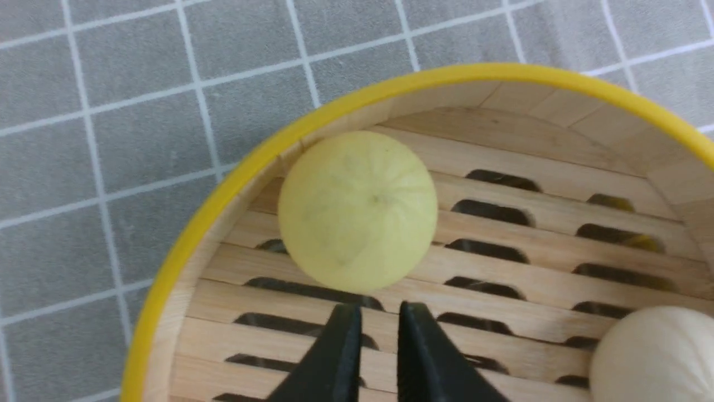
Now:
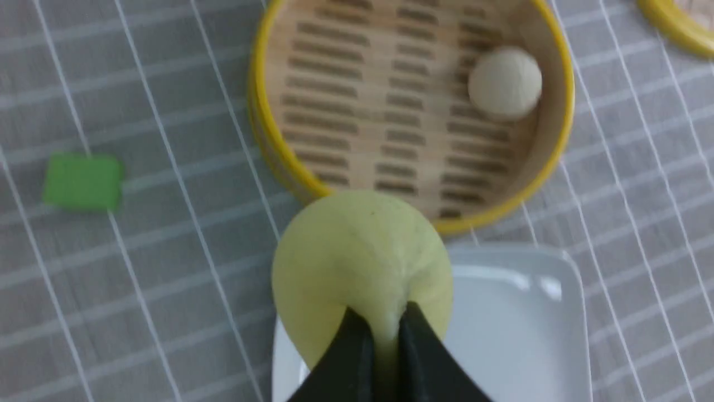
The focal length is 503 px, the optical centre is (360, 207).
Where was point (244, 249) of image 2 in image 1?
out of view
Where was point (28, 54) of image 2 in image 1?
out of view
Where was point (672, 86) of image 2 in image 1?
out of view
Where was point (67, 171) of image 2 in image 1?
out of view
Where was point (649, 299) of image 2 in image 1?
out of view
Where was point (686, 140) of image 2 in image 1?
out of view
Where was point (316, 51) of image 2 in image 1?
[298, 335]
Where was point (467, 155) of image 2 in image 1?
out of view
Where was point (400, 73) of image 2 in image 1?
hidden
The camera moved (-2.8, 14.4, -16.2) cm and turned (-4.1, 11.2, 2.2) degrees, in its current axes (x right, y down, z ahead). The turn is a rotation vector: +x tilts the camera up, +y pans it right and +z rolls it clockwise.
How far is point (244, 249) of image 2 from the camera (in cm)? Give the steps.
Match in image 1: out of view, so can't triangulate
Depth ≈ 34.8 cm
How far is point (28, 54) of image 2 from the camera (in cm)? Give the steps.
Match in image 1: out of view, so can't triangulate
Depth ≈ 32.8 cm
